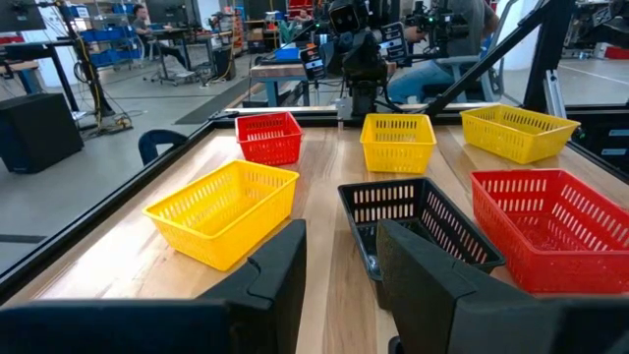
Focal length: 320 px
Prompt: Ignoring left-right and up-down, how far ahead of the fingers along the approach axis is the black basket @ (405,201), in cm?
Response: approximately 26.6 centimetres

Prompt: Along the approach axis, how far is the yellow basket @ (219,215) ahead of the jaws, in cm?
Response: approximately 29.2 centimetres

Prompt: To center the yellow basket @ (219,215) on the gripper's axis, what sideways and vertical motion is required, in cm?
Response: 14.3 centimetres to the left, 13.7 centimetres down

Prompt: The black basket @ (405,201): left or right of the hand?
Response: right

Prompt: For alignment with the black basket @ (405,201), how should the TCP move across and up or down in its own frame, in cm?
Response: 9.8 centimetres to the right, 10.4 centimetres down

